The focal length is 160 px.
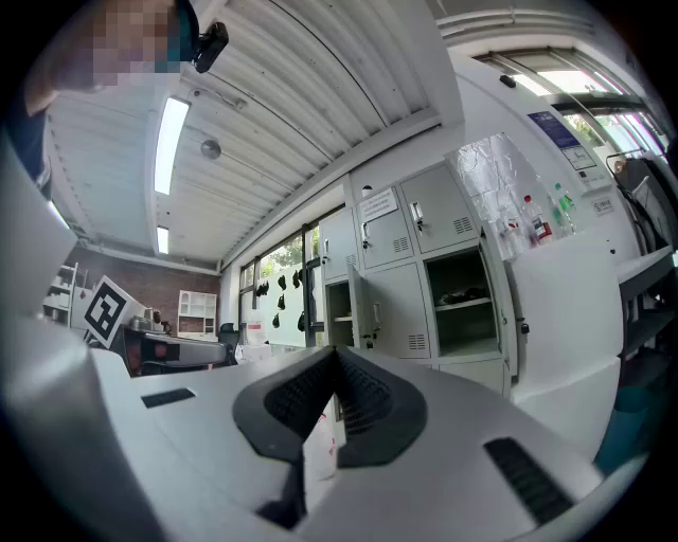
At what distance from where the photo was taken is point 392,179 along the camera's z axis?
1.35 meters

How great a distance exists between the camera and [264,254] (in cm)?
334.6

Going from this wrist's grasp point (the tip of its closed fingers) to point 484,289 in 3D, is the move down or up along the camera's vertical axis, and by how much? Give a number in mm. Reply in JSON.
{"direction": "down", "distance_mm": 48}

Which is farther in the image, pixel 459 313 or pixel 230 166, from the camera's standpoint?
pixel 230 166

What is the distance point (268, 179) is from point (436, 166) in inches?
78.28

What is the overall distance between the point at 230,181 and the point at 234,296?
9.973ft

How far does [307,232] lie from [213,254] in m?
3.02

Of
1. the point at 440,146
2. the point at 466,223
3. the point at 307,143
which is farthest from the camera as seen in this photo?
the point at 307,143

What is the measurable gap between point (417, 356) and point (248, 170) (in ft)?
7.98

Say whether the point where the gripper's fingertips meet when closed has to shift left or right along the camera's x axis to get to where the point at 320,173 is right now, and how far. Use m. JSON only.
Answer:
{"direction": "left", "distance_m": 0.228}

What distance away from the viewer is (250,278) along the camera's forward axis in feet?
11.99

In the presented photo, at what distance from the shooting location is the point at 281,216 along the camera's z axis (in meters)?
2.37

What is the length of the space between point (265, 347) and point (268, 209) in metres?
2.17

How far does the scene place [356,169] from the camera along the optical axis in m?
1.67

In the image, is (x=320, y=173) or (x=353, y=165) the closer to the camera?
(x=353, y=165)

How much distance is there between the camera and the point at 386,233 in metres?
0.81

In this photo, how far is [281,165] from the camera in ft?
5.61

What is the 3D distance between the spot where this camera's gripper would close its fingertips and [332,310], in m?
0.92

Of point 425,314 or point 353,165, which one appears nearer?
point 425,314

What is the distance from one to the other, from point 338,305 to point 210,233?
323.7cm

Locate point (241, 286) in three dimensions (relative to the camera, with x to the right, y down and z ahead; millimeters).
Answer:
(-2646, 500, 3911)

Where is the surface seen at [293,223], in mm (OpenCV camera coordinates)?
(-711, -697, 2425)

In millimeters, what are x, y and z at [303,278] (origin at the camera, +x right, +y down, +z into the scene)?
(-504, 157, 2233)

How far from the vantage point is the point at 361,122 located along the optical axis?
4.224ft

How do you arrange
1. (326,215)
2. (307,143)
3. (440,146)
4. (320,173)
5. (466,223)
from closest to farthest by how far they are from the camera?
(466,223) < (440,146) < (307,143) < (320,173) < (326,215)

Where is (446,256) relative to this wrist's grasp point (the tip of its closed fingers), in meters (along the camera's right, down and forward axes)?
(0.479, -0.102, 0.517)

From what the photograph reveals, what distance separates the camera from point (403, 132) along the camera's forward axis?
47.83 inches
